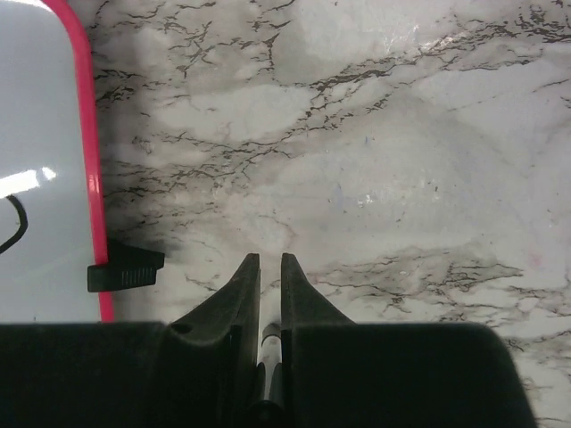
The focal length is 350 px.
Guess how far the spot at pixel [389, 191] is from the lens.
0.175 m
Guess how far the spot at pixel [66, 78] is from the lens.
0.135 m
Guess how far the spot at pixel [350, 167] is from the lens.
0.172 m
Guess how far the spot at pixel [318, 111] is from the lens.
0.163 m
